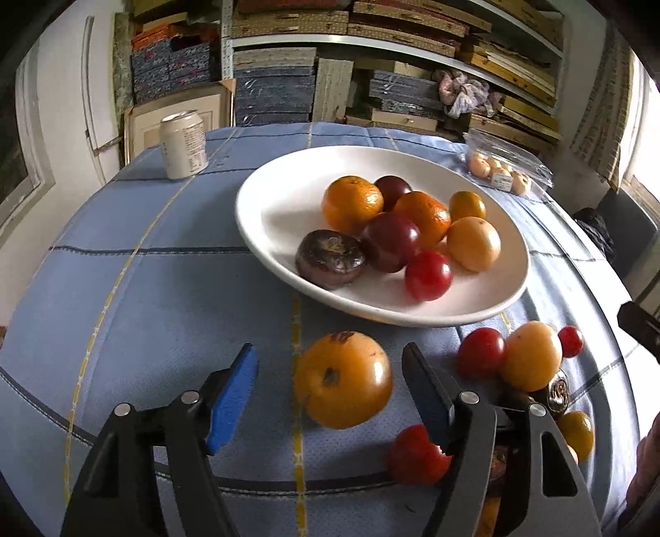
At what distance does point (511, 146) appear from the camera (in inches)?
13.73

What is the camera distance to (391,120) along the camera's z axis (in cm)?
104.8

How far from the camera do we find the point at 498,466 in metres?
0.08

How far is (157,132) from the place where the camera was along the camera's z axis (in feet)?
2.89

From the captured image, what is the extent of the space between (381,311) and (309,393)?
50mm

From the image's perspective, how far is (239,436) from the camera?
10.4cm

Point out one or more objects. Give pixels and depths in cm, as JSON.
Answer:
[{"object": "orange", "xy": [342, 380], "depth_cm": 9.2}, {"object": "bowl", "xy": [268, 207], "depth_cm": 20.5}, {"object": "desk", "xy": [165, 289], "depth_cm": 15.9}]

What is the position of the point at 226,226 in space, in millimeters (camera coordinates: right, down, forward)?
(-95, -50, 212)

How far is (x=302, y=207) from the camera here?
0.23 m

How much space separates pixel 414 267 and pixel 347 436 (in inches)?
3.97

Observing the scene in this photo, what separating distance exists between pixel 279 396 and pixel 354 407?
0.164 ft

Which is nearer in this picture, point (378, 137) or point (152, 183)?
point (152, 183)

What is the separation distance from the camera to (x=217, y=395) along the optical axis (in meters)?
0.07

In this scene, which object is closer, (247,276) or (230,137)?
(247,276)

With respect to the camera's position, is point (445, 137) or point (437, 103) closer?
point (437, 103)

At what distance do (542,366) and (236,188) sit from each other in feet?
1.05

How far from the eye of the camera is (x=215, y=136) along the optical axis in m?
0.41

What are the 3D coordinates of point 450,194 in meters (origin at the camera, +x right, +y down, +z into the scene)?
(0.138, -0.100, 0.259)
